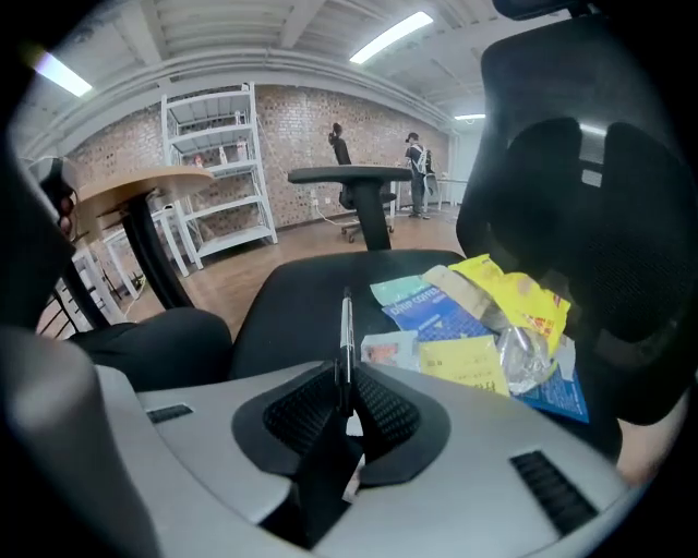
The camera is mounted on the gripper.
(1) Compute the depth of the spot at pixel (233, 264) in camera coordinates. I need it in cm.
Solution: 146.9 centimeters
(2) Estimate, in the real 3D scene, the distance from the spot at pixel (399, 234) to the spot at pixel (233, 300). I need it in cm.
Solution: 174.8 centimeters
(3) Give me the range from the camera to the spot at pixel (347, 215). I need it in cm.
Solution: 288.8 centimeters
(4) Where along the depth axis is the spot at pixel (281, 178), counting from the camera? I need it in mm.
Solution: 2071 millimeters
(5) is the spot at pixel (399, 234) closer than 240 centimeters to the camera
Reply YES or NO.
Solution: YES
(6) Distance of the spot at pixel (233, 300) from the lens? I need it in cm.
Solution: 96.3 centimeters
